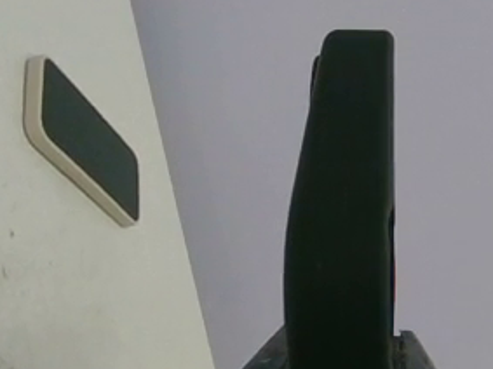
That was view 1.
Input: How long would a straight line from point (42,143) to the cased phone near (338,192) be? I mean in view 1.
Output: 19.2 inches.
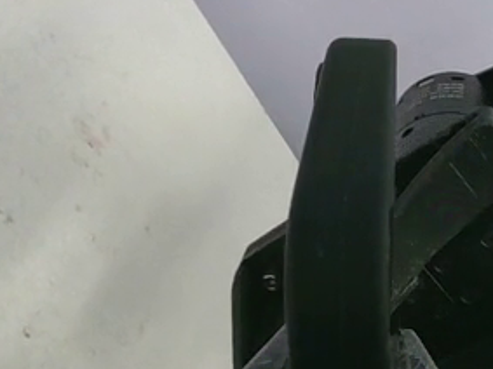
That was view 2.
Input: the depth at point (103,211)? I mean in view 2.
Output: 19.7 inches.
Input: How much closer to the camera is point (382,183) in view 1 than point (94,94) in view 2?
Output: 17.9 inches.
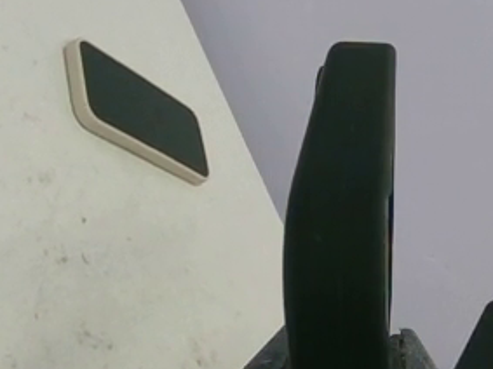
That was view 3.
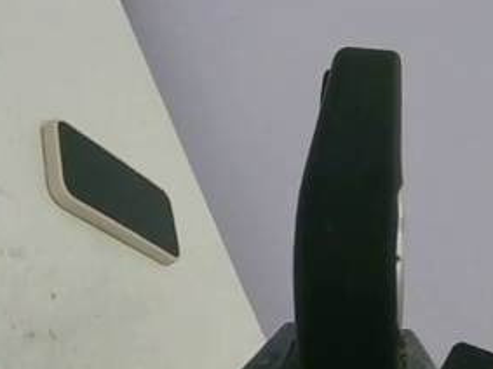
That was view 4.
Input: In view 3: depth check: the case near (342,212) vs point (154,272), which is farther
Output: Point (154,272).
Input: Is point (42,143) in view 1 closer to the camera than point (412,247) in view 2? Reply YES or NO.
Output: NO.
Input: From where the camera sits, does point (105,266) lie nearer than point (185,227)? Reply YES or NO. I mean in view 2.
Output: YES.
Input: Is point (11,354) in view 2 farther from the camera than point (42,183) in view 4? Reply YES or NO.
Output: NO.
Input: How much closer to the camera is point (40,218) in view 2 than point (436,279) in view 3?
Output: 13.4 inches.
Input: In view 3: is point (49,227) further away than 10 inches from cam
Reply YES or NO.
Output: YES.
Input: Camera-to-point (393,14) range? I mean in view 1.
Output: 32.4 inches.
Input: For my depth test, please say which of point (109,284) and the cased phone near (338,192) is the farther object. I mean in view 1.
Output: Point (109,284).
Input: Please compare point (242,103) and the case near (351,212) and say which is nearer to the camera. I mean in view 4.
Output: The case near (351,212).
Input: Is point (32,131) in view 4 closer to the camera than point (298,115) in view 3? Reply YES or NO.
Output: YES.
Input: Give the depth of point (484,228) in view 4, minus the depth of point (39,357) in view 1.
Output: 11.3 inches.
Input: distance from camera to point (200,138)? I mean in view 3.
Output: 27.1 inches.
